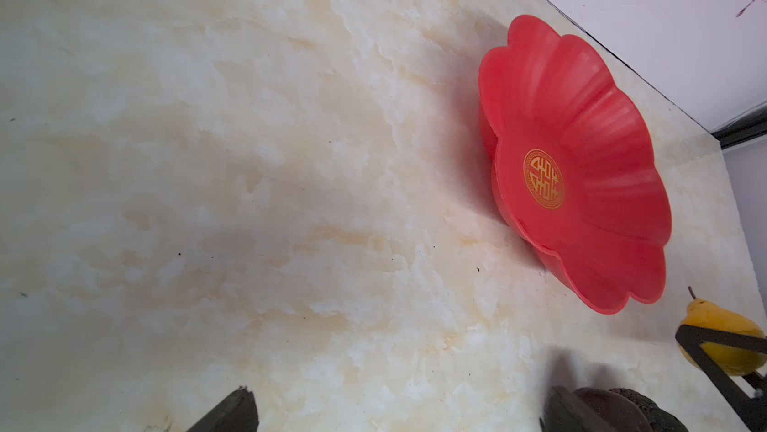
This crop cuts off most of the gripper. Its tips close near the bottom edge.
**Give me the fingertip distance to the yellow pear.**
Roughly 12.7 inches

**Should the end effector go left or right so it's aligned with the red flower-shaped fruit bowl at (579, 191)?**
Right

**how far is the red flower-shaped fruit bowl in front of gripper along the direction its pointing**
Roughly 9.8 inches

